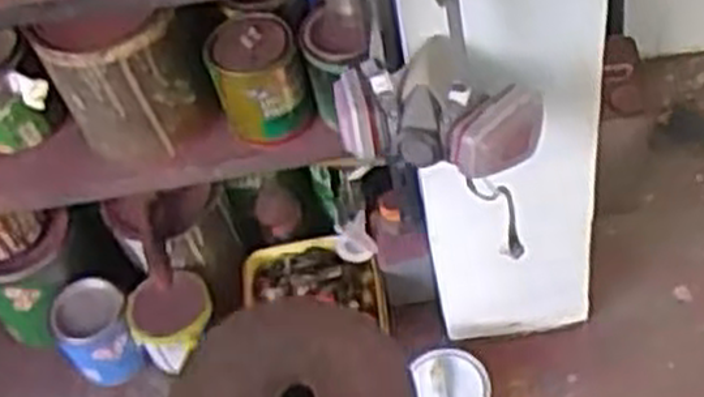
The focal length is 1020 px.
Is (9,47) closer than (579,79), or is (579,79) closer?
(579,79)

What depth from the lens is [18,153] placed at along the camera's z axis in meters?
1.44

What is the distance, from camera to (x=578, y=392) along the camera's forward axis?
1.53 meters

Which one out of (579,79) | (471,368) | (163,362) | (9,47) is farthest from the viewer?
(163,362)

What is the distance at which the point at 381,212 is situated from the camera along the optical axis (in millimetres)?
1542

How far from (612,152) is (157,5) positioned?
750 mm

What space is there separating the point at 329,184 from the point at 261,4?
42.1 centimetres

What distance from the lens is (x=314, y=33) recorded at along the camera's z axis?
1.31 meters

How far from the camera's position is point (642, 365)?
1537 millimetres

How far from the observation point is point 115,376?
170.5 cm

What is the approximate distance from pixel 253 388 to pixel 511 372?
1.15m

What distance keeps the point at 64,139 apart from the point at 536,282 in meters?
0.67

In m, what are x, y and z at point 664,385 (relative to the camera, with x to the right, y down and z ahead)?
(0.472, 0.286, 1.520)

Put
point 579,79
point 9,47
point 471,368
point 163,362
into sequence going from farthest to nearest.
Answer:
point 163,362, point 471,368, point 9,47, point 579,79

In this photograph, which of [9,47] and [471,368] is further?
[471,368]

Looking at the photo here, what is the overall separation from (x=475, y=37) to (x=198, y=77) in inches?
15.93

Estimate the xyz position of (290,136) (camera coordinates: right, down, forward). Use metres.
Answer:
(-0.077, -0.081, 1.341)

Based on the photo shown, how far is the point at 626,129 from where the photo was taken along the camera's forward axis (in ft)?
5.00

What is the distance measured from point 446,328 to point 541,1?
2.273 feet

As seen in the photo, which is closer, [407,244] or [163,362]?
[407,244]

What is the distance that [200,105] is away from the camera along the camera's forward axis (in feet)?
4.38

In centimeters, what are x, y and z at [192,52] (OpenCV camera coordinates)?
(-19.3, -18.1, 129.7)

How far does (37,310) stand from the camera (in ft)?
5.50
